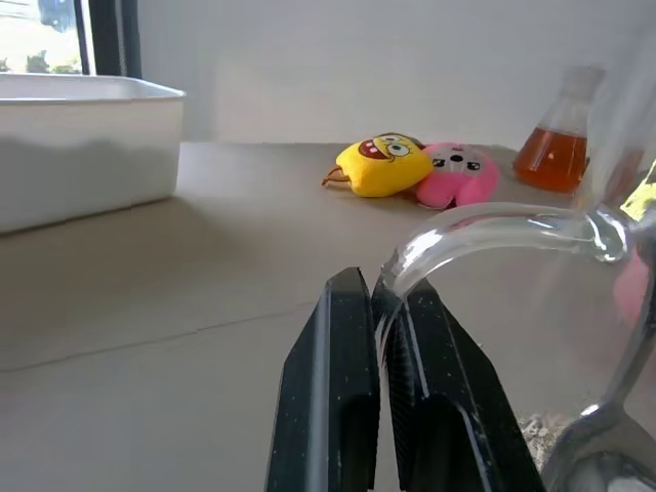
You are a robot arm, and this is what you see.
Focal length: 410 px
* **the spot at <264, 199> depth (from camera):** 39 cm
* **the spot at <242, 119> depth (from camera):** 73 cm
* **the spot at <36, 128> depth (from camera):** 24 cm
